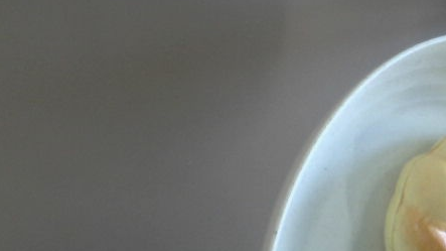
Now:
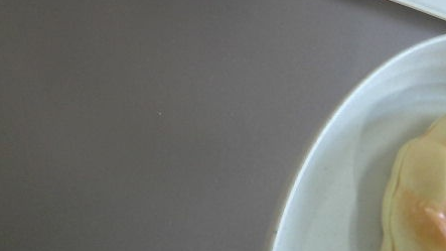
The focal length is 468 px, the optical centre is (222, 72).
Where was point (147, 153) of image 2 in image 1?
out of view
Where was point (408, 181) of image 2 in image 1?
moved
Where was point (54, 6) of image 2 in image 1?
hidden
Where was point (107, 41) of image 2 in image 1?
hidden
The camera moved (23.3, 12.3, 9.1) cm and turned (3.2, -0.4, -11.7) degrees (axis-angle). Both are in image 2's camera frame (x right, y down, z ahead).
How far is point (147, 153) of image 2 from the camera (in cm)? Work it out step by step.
In image 1: out of view, so can't triangulate
Depth by eye ≈ 29.5 cm
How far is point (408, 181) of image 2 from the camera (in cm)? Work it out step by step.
In image 1: it moved, so can't triangulate
Depth by eye ≈ 17.2 cm
